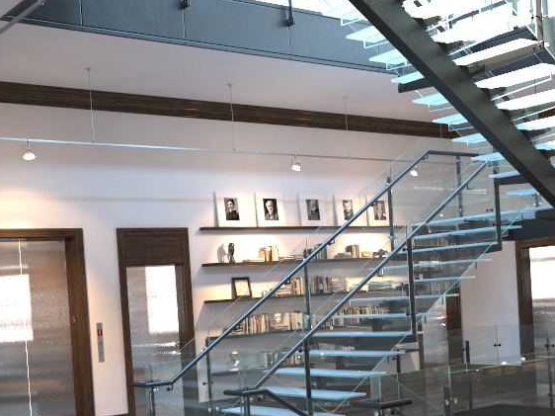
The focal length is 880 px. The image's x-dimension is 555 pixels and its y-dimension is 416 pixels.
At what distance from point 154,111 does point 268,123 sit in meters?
1.97

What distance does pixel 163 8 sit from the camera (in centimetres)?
935

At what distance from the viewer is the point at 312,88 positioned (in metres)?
12.0

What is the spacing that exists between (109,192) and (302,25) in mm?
3146

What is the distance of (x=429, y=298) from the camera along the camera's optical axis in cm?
913

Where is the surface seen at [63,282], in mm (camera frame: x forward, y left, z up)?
(10966, 2720, -929)

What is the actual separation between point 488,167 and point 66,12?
4643 mm

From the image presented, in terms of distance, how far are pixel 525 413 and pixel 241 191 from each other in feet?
20.5

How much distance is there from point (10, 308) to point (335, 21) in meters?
5.24

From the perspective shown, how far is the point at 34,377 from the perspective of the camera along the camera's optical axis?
1053 centimetres

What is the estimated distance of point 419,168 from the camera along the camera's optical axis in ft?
37.8

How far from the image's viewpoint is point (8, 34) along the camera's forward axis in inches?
338

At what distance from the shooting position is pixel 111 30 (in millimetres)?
8912

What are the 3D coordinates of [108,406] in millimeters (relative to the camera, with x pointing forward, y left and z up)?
(10834, 2151, -2514)

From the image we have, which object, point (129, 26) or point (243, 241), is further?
point (243, 241)

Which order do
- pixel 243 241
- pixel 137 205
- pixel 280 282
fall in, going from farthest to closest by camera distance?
pixel 243 241 → pixel 137 205 → pixel 280 282

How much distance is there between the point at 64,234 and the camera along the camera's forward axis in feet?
35.2

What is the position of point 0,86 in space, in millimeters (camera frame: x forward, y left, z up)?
(10298, 3245, 1423)

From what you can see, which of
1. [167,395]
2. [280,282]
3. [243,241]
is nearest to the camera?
[167,395]

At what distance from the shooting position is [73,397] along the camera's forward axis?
1084 cm

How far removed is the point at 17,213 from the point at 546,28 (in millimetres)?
6105

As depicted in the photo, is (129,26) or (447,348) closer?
(129,26)

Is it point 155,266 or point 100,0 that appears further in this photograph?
point 155,266
